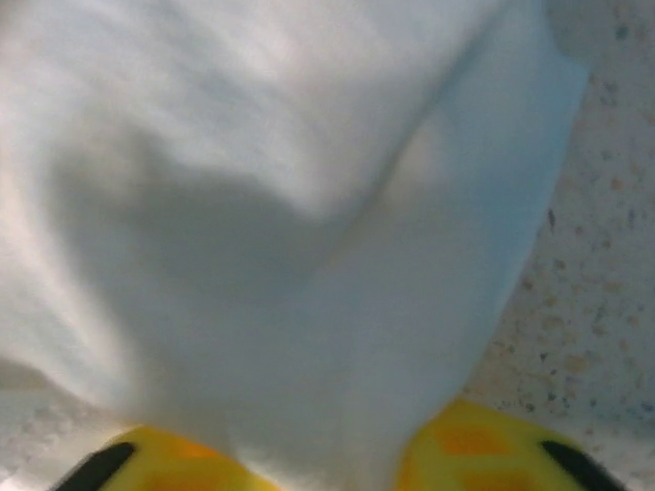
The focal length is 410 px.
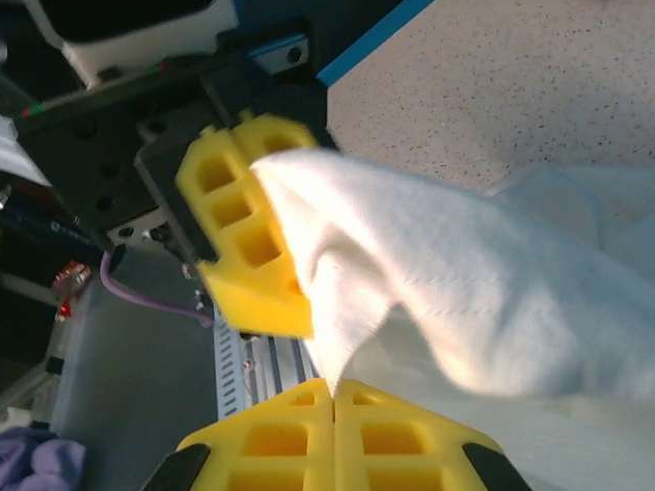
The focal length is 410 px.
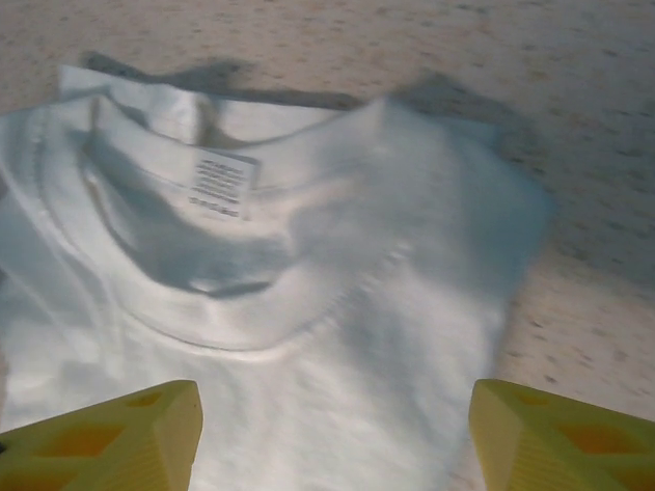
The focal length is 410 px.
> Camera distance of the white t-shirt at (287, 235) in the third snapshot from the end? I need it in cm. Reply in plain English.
Looks like 8.8 cm.
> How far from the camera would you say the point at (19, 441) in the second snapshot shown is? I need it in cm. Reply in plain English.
I'd say 53.8 cm.
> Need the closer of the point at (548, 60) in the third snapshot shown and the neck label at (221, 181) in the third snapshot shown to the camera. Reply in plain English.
The point at (548, 60) in the third snapshot shown is nearer.
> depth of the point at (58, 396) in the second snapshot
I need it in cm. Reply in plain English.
Maybe 66.6 cm.
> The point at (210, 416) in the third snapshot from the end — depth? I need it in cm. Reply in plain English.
About 7.4 cm from the camera.
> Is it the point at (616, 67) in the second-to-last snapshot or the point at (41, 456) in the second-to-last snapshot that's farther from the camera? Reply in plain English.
The point at (41, 456) in the second-to-last snapshot is further away.
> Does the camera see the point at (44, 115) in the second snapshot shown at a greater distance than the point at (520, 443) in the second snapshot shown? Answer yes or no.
no
